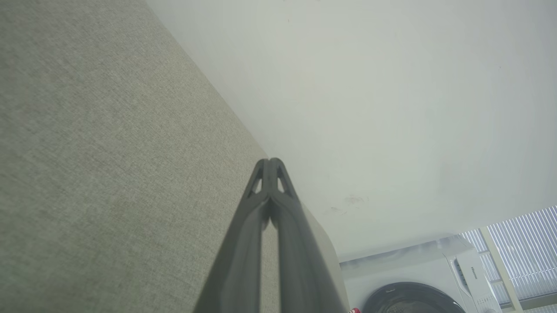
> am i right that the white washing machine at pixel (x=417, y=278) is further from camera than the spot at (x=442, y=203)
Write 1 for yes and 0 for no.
1
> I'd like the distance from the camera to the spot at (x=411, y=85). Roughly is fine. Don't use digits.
Fifty-eight centimetres.
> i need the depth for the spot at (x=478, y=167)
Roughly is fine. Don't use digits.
Seventy-five centimetres.
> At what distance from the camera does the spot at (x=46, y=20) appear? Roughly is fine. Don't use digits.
Sixteen centimetres.
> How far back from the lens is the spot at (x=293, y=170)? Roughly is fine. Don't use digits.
Seventy-eight centimetres.
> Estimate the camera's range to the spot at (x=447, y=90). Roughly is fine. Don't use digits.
Fifty-nine centimetres.
